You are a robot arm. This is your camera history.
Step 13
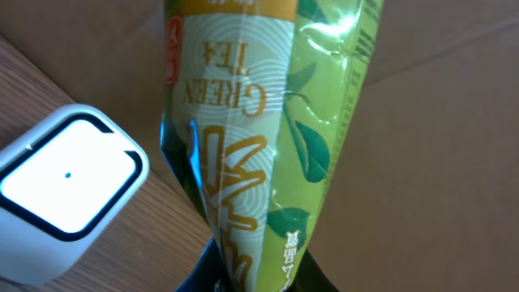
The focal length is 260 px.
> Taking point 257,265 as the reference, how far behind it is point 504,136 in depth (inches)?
6.6
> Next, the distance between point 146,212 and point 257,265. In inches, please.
11.5
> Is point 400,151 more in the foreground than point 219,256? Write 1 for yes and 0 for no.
0
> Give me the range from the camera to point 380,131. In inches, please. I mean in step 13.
10.2
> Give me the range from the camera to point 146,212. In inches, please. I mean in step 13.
12.5
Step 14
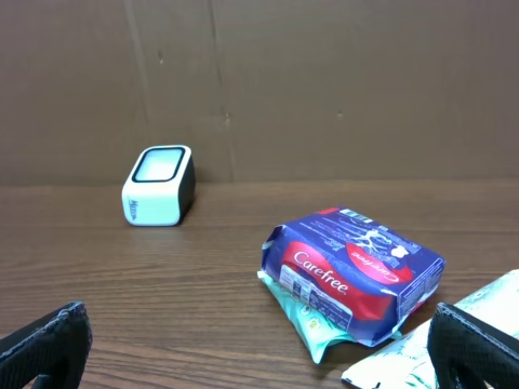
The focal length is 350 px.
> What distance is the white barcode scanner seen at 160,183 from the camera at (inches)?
20.4
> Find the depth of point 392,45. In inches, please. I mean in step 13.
8.1
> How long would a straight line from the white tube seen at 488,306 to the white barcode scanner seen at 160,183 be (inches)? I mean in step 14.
16.5
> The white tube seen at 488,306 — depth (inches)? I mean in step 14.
11.1
